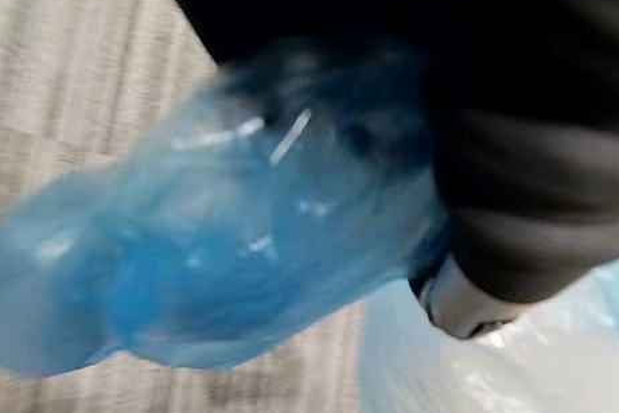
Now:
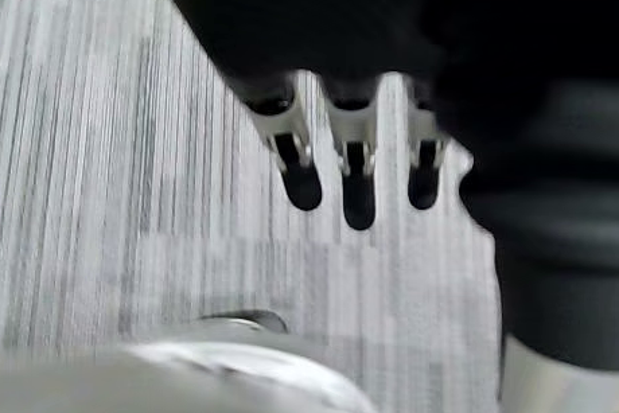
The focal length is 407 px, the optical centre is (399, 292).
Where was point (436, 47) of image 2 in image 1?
on the gripper
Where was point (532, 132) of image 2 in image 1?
on the gripper
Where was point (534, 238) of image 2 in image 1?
on the gripper
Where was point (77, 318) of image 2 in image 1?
out of view
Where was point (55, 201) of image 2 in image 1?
out of view
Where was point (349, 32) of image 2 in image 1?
on the gripper
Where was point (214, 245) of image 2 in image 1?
out of view
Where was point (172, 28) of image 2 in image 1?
out of view
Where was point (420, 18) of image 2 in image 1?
on the gripper
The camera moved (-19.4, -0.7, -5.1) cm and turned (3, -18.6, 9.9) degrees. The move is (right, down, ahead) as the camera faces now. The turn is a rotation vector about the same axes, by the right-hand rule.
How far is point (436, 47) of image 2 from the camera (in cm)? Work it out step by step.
In image 1: it moves with the camera, so can't triangulate
Estimated depth ≈ 6.0 cm
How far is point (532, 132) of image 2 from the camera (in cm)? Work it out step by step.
In image 1: it moves with the camera, so can't triangulate
Estimated depth ≈ 5.8 cm
